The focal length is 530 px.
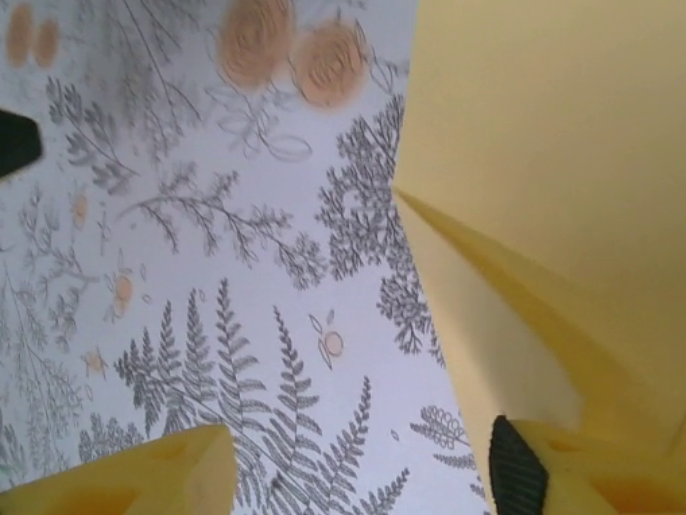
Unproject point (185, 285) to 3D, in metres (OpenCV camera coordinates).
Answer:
(-0.064, 0.011, 0.218)

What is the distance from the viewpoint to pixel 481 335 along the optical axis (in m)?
0.137

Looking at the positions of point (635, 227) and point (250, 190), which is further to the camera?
point (250, 190)

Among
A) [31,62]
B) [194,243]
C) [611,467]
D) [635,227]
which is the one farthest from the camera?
[31,62]

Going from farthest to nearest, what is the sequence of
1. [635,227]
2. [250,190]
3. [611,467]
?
[250,190]
[635,227]
[611,467]

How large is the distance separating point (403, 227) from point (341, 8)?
0.075 metres

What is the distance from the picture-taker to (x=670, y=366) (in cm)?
11.0

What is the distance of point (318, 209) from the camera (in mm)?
173

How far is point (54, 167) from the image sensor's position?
29.1 centimetres

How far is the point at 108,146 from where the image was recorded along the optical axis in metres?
0.256

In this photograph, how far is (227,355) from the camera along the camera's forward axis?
0.660 ft

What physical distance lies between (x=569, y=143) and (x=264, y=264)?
109 mm

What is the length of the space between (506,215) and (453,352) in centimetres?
3.9

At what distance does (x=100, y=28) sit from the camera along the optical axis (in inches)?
10.31

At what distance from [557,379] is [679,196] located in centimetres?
5.0

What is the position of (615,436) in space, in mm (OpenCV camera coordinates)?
(61, 40, 117)

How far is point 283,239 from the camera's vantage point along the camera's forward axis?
0.183 metres

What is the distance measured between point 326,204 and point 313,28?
0.196 ft

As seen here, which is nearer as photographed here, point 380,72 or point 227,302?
point 380,72

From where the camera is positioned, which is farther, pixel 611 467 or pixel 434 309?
pixel 434 309

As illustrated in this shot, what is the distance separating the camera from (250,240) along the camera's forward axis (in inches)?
7.62

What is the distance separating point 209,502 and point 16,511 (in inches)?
0.98

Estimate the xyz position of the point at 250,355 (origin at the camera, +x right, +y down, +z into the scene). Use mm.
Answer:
(-34, 35, 193)
